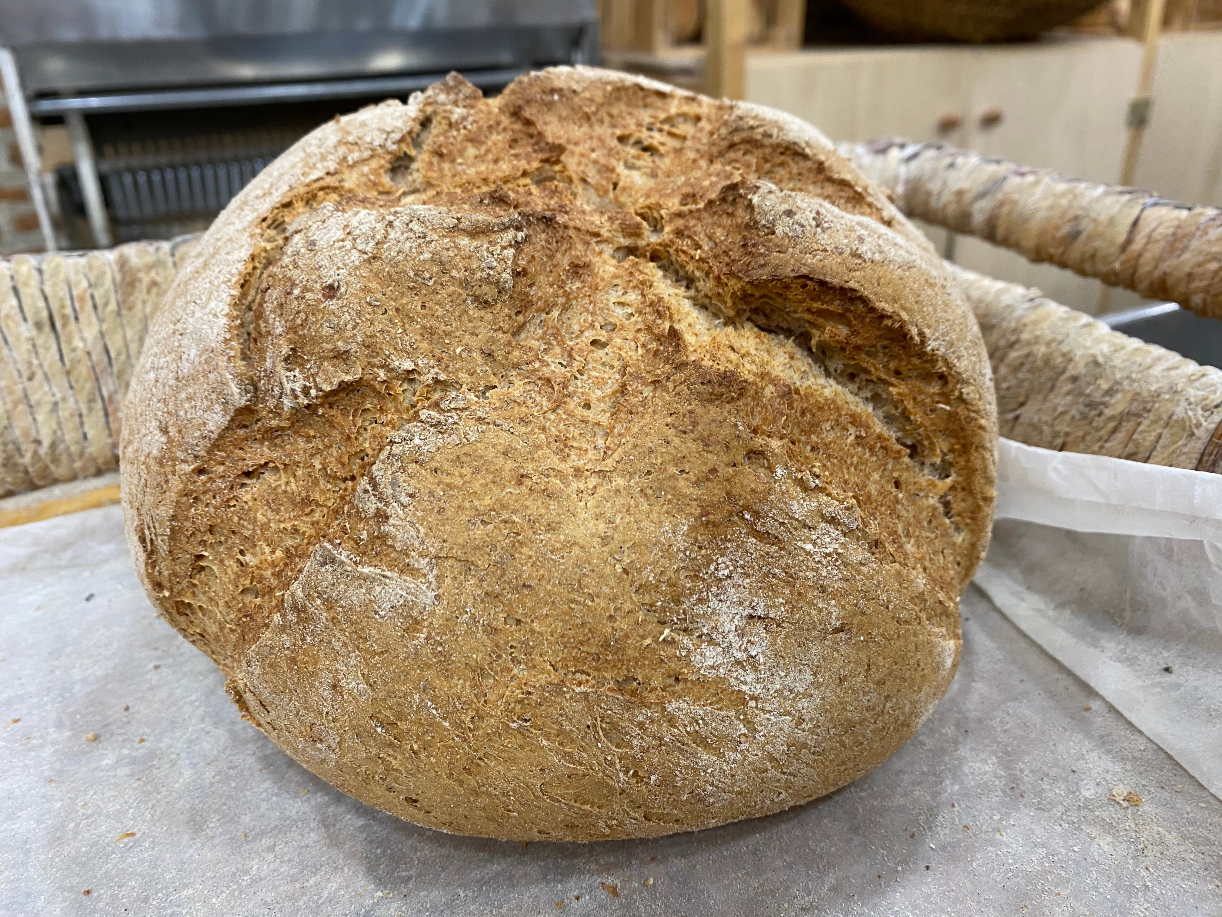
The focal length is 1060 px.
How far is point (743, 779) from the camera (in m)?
0.288
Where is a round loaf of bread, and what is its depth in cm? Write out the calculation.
Position in the image: (567, 459)
Edges: (127, 410), (989, 508)
Apparent span = √((989 - 127)² + (508 - 410)²) = 868 px
Real span ≈ 24.0 cm
Distance from the camera = focal length · real span / apparent span = 1060 · 24.0 / 868 = 29.3 cm
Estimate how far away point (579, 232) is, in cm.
30.8
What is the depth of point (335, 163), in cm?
32.1
